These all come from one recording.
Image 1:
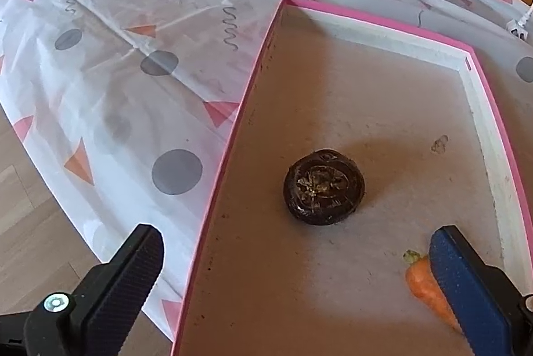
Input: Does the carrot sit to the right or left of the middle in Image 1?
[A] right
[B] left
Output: A
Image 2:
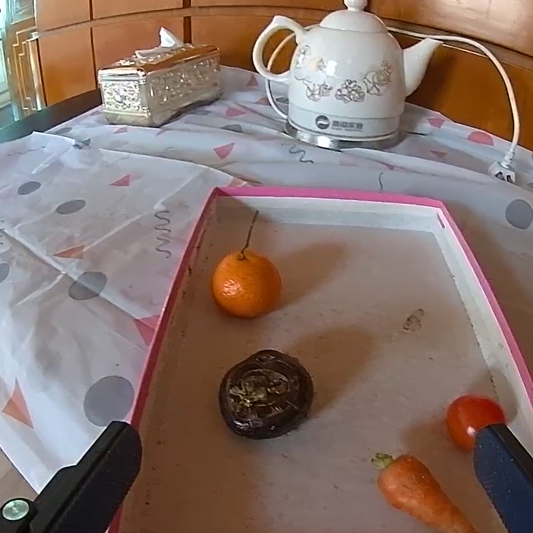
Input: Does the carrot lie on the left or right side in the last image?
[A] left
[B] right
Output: B
